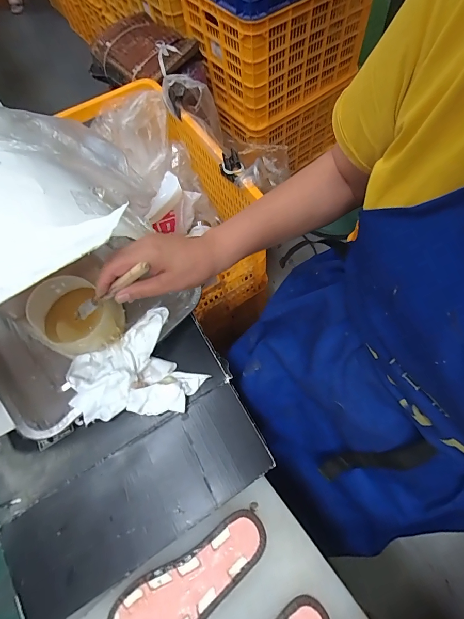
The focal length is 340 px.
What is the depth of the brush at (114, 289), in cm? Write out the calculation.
Opposite edges: (77, 316), (147, 264)
Physical size across the line of sight: about 10.0 cm
Size in pixels = sqrt((147 - 77)^2 + (316 - 264)^2) = 87 px
Distance = focal length * physical size / size in pixels = 340 * 10.0 / 87 = 39.1 cm
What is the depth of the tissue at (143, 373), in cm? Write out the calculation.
Opposite edges: (66, 378), (169, 313)
Physical size across the line of sight: about 15.7 cm
Size in pixels = sqrt((169 - 66)^2 + (378 - 313)^2) = 122 px
Distance = focal length * physical size / size in pixels = 340 * 15.7 / 122 = 43.8 cm
